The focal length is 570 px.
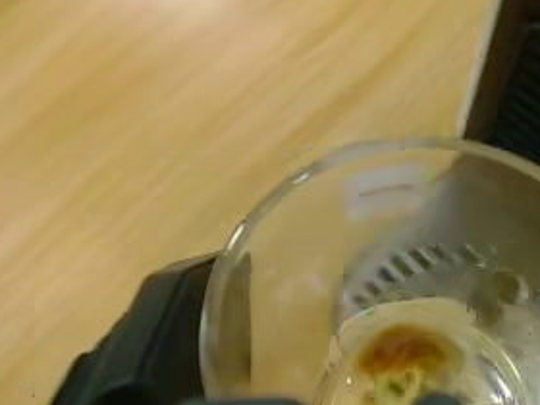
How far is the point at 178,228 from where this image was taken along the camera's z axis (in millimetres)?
225

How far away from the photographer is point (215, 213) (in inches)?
8.85

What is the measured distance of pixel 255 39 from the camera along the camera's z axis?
0.814ft

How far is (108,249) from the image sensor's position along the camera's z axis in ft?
0.74

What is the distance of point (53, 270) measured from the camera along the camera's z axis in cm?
22.7

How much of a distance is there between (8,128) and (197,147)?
7.0 cm

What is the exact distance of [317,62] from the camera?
24.1cm

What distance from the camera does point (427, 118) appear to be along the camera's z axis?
225mm

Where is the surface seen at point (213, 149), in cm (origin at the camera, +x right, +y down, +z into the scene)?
(-2.0, -2.0, 23.4)

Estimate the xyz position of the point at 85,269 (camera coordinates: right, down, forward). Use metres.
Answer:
(-0.064, 0.025, 0.225)

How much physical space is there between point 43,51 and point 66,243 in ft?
0.26

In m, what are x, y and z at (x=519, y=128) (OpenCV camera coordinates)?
(0.059, -0.019, 0.132)

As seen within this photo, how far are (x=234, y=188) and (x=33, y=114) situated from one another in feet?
0.27

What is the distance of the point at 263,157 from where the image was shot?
23.0 centimetres

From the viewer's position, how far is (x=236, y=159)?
0.23 meters
